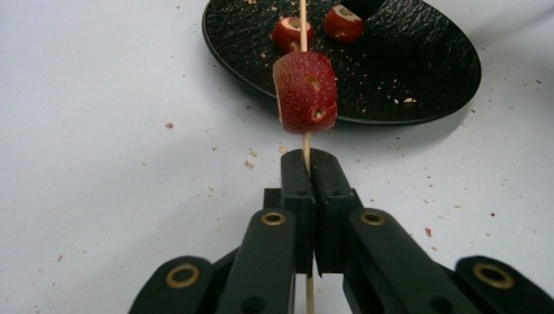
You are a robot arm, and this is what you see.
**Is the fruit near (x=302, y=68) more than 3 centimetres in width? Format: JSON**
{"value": false}

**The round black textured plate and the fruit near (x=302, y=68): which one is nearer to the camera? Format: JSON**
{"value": "fruit"}

